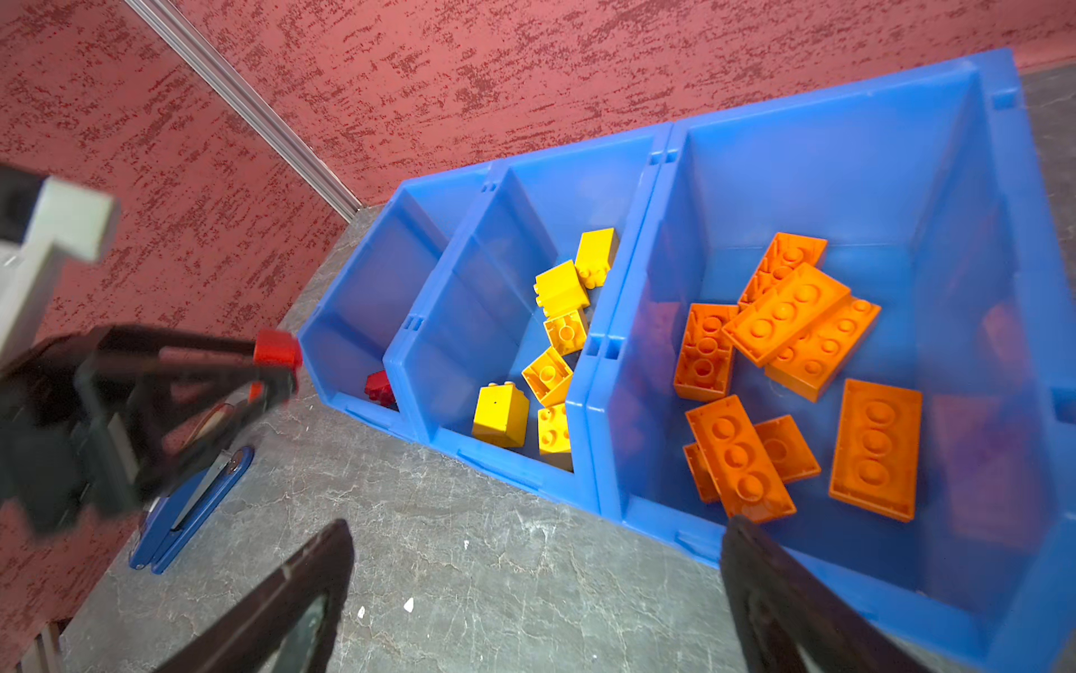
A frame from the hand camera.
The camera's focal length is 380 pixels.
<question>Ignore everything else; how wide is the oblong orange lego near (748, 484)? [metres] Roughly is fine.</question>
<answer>about 0.03 metres</answer>
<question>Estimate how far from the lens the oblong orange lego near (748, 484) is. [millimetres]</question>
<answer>about 206 millimetres</answer>
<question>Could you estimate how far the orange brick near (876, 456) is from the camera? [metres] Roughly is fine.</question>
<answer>about 0.20 metres</answer>
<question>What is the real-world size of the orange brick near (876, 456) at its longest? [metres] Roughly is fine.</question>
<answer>about 0.06 metres</answer>
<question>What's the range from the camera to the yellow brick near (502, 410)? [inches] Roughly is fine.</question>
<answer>about 12 inches</answer>
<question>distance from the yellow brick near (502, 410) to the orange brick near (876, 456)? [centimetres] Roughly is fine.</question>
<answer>about 23 centimetres</answer>
